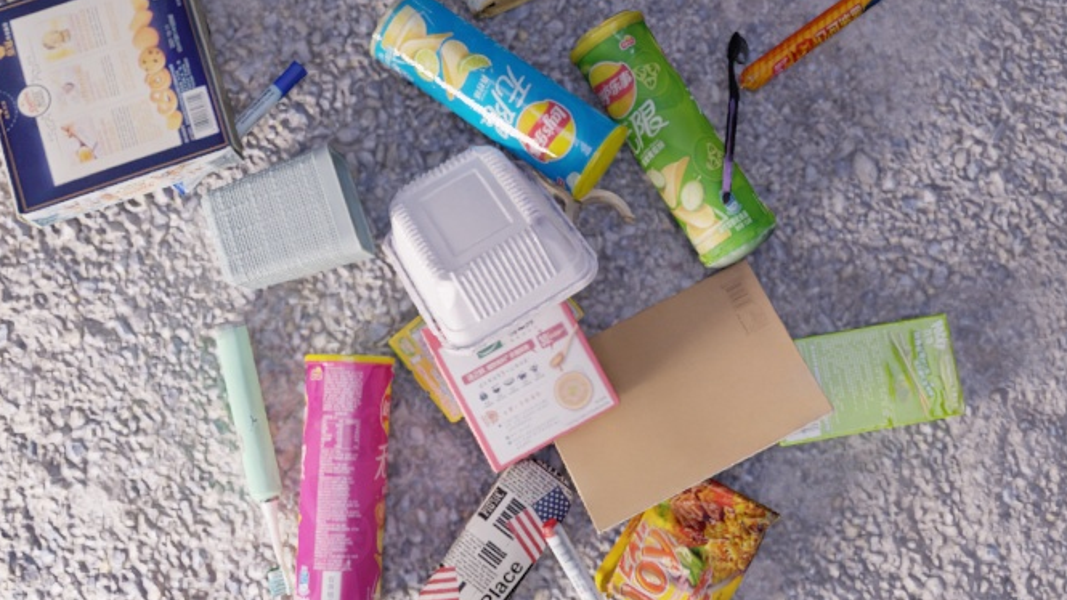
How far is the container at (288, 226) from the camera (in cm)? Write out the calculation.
Opposite edges: (215, 257), (359, 200)
True span parallel to the image plane ~ 12.4 cm
Span in the image = sqrt((359 - 215)**2 + (257 - 200)**2) = 155 px
Focal length ~ 1470 px
Distance = focal length * true span / span in the image = 1470 * 12.4 / 155 = 117.6 cm
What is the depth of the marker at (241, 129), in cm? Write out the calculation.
Opposite edges: (303, 64), (178, 197)
True span parallel to the image plane ~ 15.2 cm
Span in the image = sqrt((303 - 178)**2 + (197 - 64)**2) = 183 px
Distance = focal length * true span / span in the image = 1470 * 15.2 / 183 = 122.1 cm
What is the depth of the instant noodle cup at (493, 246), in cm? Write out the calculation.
Opposite edges: (405, 289), (555, 201)
True span parallel to the image plane ~ 13.5 cm
Span in the image = sqrt((555 - 405)**2 + (289 - 201)**2) = 174 px
Distance = focal length * true span / span in the image = 1470 * 13.5 / 174 = 114.1 cm
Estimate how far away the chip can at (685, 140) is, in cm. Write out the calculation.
Opposite edges: (598, 24), (747, 254)
True span parallel to the image plane ~ 22.6 cm
Span in the image = sqrt((747 - 598)**2 + (254 - 24)**2) = 274 px
Distance = focal length * true span / span in the image = 1470 * 22.6 / 274 = 121.2 cm
